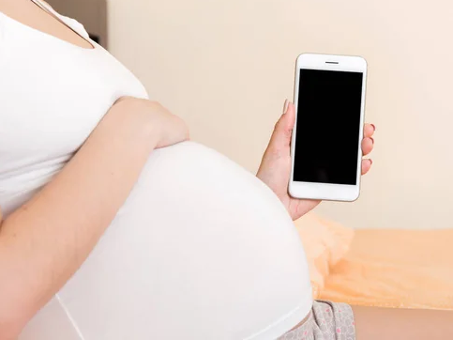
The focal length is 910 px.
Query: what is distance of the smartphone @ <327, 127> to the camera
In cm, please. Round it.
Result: approx. 89 centimetres
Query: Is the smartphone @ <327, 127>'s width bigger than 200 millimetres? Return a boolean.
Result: false
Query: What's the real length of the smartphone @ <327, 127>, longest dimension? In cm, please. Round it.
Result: approx. 14 centimetres
